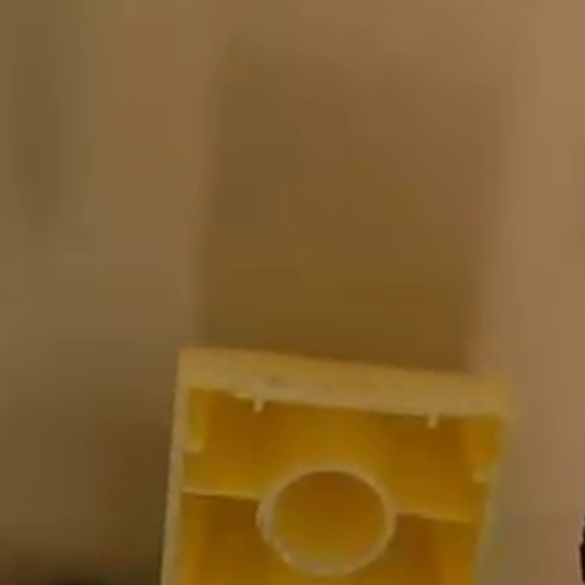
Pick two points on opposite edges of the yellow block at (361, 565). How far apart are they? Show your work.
Physical span ≈ 3.1 cm
Opposite edges: (165, 550), (475, 575)
Span in the image = √((475 - 165)² + (575 - 550)²) = 311 px
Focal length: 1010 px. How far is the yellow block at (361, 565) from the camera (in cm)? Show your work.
Depth = focal length · physical span / span in the image = 1010 · 3.1 / 311 = 10.1 cm
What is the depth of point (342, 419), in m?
0.099
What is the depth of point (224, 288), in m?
0.116
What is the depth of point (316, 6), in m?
0.105
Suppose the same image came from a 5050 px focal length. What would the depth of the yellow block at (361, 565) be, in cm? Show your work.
Depth = focal length · physical span / span in the image = 5050 · 3.1 / 311 = 50.3 cm
